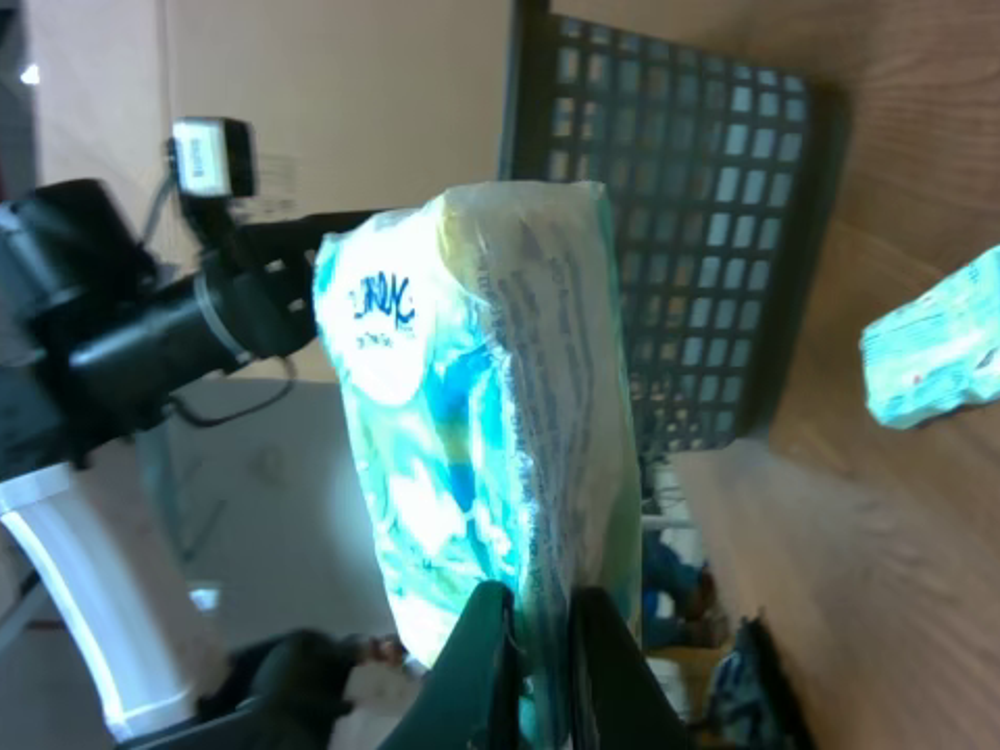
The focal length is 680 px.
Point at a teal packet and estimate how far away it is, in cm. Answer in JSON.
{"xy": [955, 346], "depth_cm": 36.7}
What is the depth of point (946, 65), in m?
0.430
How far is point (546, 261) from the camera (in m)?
0.087
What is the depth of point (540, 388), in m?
0.085
